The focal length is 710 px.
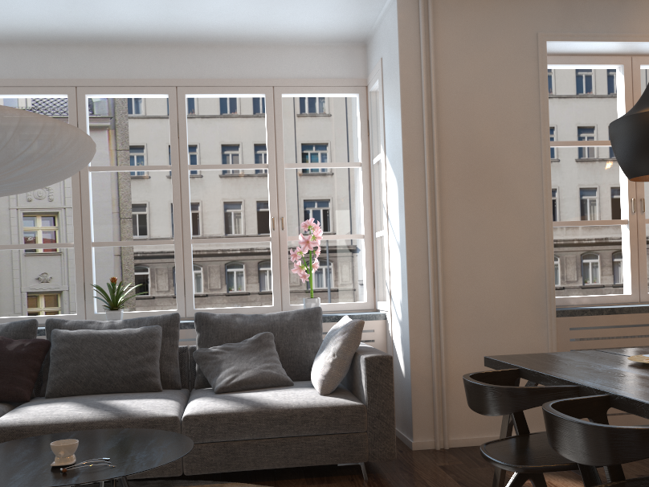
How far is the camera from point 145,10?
14.9ft

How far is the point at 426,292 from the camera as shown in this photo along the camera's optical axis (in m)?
4.32

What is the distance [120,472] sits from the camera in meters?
2.21

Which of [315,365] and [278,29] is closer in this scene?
[315,365]

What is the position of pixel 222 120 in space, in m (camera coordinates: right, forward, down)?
(-8.46, 59.89, -10.22)

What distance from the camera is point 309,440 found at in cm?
361

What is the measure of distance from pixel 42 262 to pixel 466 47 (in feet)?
195

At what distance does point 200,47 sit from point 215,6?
0.68m

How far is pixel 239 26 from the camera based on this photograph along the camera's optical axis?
489cm

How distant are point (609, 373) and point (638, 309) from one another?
2166mm

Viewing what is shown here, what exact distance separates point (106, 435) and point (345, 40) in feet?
11.4

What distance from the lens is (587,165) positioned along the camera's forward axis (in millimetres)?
49928

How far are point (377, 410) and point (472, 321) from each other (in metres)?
1.02

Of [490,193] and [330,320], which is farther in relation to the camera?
[330,320]

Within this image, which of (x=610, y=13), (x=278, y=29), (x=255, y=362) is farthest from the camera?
(x=278, y=29)

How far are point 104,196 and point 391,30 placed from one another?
5761 cm

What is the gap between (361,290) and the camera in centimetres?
5745

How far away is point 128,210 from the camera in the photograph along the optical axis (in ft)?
193

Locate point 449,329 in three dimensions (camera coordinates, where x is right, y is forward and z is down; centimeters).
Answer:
(77, 433, 53)

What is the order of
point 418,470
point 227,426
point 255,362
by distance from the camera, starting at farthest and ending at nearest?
point 255,362, point 418,470, point 227,426

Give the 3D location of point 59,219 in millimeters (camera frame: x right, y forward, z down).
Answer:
(-21896, 58875, -1927)

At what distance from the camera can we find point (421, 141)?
4.37 meters

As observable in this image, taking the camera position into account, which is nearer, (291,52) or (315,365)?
(315,365)
